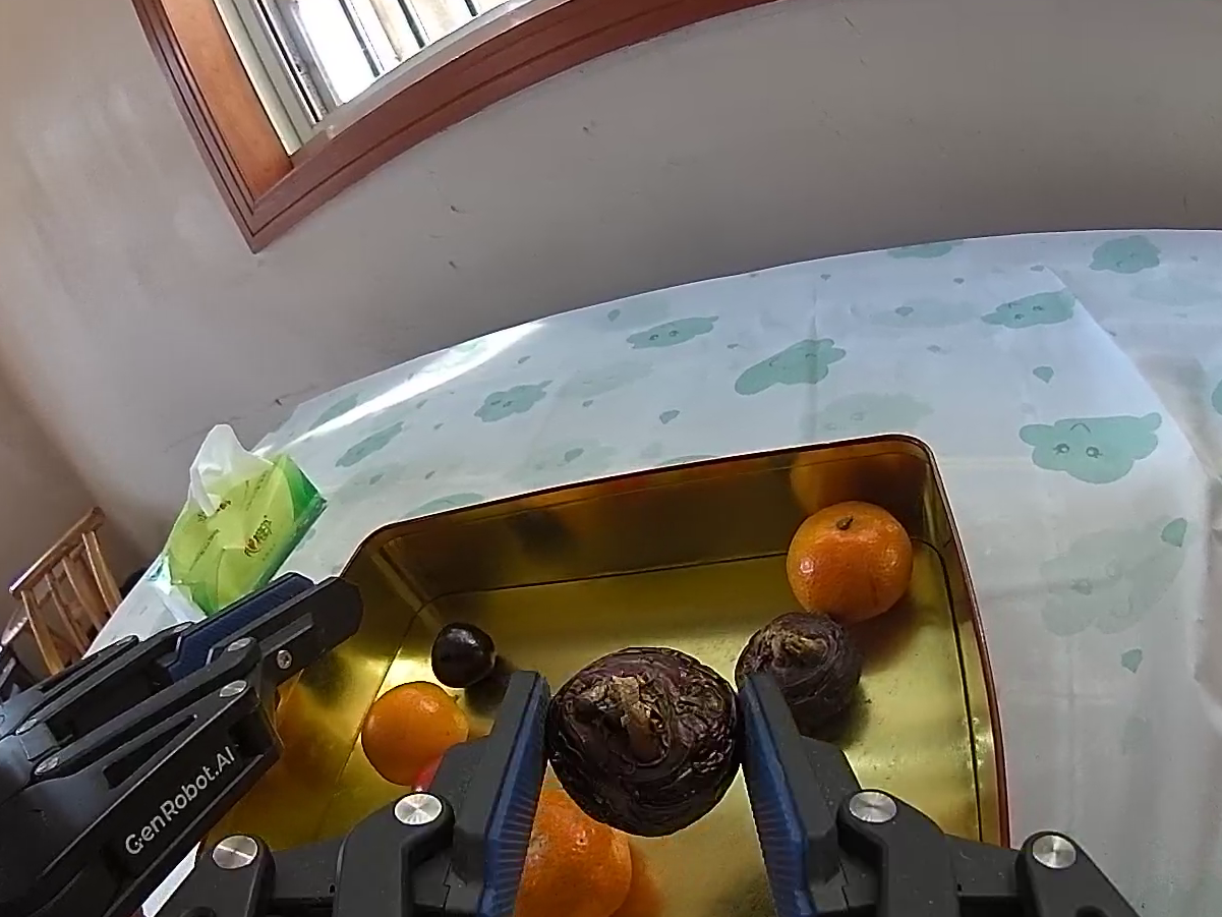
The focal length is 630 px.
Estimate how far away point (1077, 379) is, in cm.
24.5
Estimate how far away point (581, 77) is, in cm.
47.9
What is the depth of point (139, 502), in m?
1.553
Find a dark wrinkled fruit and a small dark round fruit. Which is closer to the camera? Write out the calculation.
Dark wrinkled fruit: at (643, 731), depth ≈ 10.1 cm
Small dark round fruit: at (462, 653), depth ≈ 23.3 cm
Depths: 10.1 < 23.3
Closer to the camera: dark wrinkled fruit
